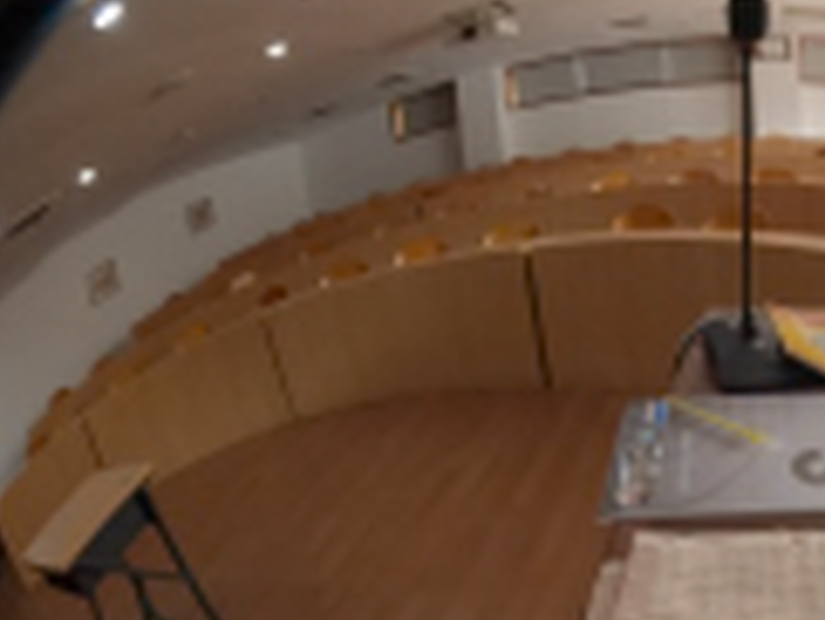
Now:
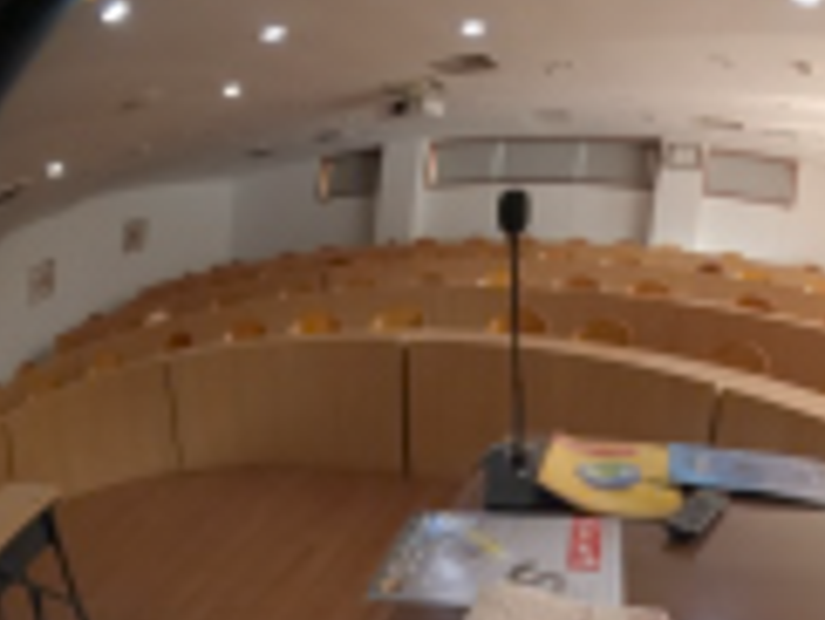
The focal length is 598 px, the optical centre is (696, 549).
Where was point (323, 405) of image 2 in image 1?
[445, 328]
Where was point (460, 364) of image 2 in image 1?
[591, 265]
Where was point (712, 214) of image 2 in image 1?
[813, 101]
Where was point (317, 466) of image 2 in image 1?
[446, 391]
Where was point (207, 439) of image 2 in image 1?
[321, 384]
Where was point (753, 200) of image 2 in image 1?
out of view
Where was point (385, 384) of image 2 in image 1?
[511, 297]
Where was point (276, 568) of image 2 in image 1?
[417, 500]
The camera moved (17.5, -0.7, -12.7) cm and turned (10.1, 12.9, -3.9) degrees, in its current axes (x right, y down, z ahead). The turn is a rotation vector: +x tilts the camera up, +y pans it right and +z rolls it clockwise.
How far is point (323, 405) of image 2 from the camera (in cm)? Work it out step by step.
Match in image 1: (445, 328)
Lens distortion: too large to triangulate
Depth ~ 278.9 cm
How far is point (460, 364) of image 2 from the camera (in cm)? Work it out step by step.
Match in image 1: (591, 265)
Lens distortion: too large to triangulate
Depth ~ 267.7 cm
